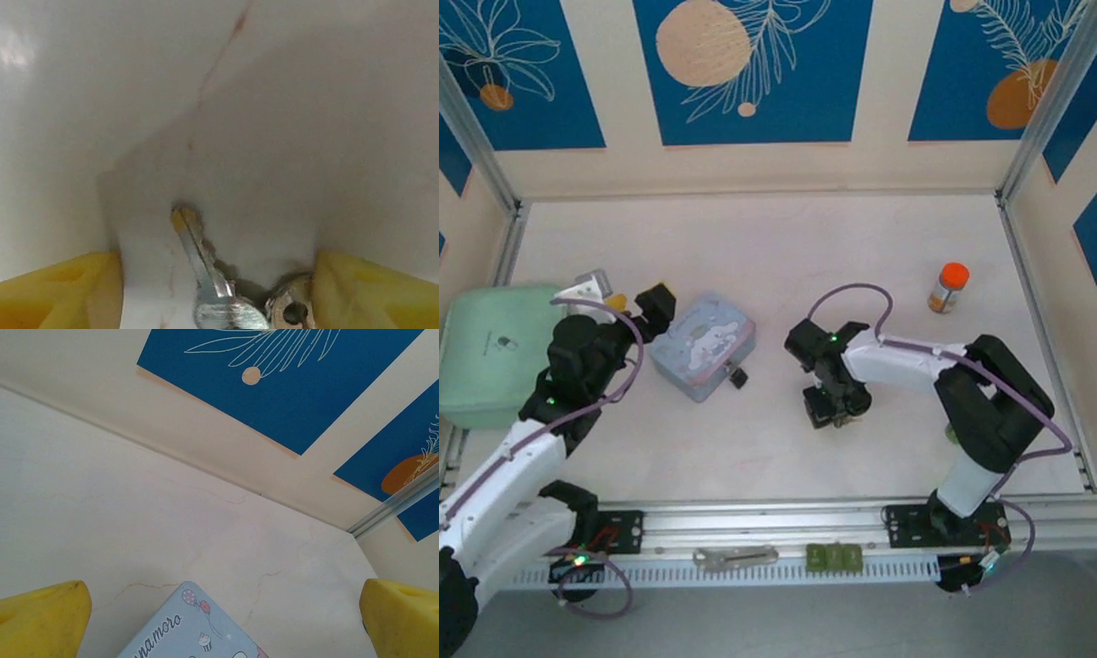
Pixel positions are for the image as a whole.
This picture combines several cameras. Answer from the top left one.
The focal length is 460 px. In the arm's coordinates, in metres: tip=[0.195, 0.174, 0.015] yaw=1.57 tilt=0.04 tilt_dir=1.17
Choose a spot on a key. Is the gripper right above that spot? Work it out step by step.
Key: pixel (202, 269)
Going straight down, the gripper lands at: (219, 275)
Error right in the image ≈ -0.003 m
Error up in the image ≈ 0.003 m
Image right, in the arm's axes = (cos(yaw), sin(yaw)) = (cos(1.57), sin(1.57)) = (0.001, 1.000)
Image up, in the arm's axes = (-sin(yaw), cos(yaw)) = (-1.000, 0.001)
Move = error right * image right + error up * image up = -0.003 * (0.001, 1.000) + 0.003 * (-1.000, 0.001) = (-0.003, -0.003) m
Goal = tip + move = (0.195, 0.174) + (-0.003, -0.003) = (0.192, 0.171) m
Length of the move = sqrt((-0.003)^2 + (-0.003)^2) = 0.004 m
Lined up (within 0.02 m)? 0.004 < 0.02, so yes
